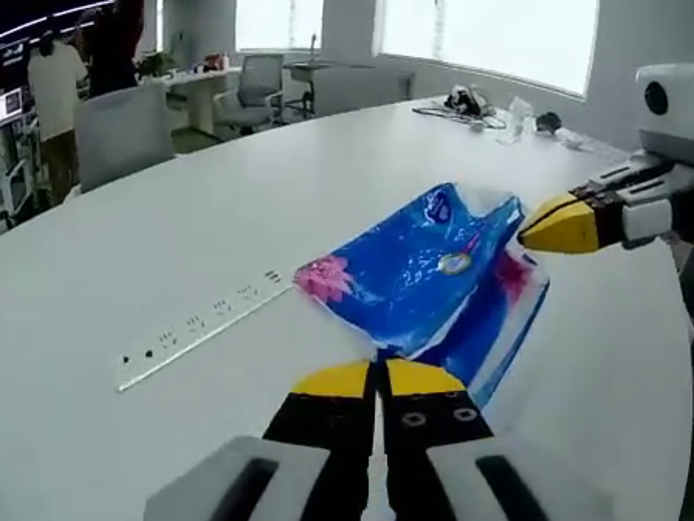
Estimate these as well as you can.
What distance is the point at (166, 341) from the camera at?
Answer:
33.5 centimeters
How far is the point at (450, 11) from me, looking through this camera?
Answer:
178.9 centimeters
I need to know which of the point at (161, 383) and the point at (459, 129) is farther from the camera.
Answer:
the point at (459, 129)
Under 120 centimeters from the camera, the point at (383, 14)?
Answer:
no
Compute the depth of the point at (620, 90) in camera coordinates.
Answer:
124.9 centimeters
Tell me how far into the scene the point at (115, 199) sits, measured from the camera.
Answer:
59.9 centimeters
